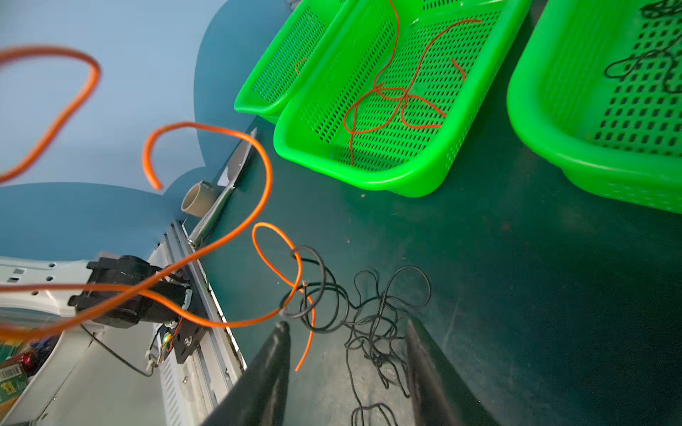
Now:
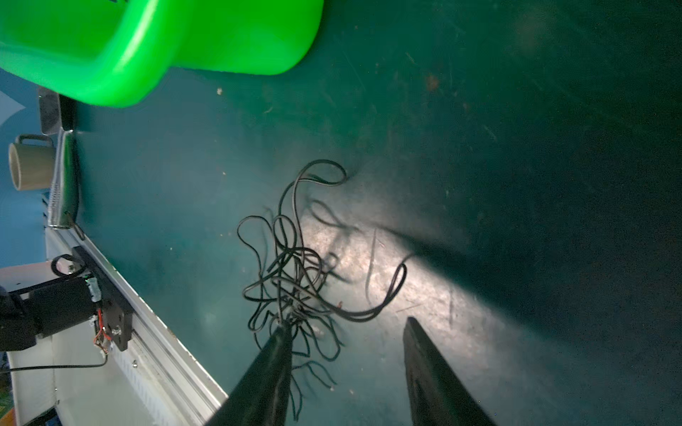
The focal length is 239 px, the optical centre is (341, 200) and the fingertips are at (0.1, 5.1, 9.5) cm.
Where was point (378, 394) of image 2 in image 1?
out of view
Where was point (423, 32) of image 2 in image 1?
[502, 202]
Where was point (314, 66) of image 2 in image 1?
[433, 199]
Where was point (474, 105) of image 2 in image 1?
[532, 244]
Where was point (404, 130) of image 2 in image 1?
[483, 246]
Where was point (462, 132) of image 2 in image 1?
[519, 256]
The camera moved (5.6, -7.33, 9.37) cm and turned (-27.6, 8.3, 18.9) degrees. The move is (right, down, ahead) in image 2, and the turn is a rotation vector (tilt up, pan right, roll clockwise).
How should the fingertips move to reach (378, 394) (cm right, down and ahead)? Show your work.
Match in image 1: out of view, so can't triangulate
Depth ~ 15.2 cm
Right of the camera ~ 2.4 cm
Down from the camera ~ 11.6 cm
From the fingertips = (right, down, depth) - fingertips = (2.4, 11.6, 15.2) - (0.1, 5.1, 9.5) = (2.3, 6.5, 5.7) cm
Would the fingertips close on that exact spot? no
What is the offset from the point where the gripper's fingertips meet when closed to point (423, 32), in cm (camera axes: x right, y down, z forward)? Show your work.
Match in image 1: (502, 202)
Lens distortion: small
With the camera's turn undone = (502, 202) rotated by (27.6, -8.3, -18.9) degrees = (450, 30)
Shift in x = 450 - 423 = 27 px
Pixels from centre = 450 - 341 = 109 px
Depth = (focal length * move right - pixels from centre * move ahead) / shift = (239 * 5.6 - 109 * 9.37) / 27 = (1338.4 - 1021.33) / 27 = 317.07 / 27 = 11.7 cm
Right of the camera ~ 4.0 cm
Down from the camera ~ -7.7 cm
From the fingertips = (right, down, depth) - fingertips = (4.0, -7.7, 11.7) - (0.1, 5.1, 9.5) = (3.9, -12.8, 2.2) cm
Would the fingertips close on that exact spot? no
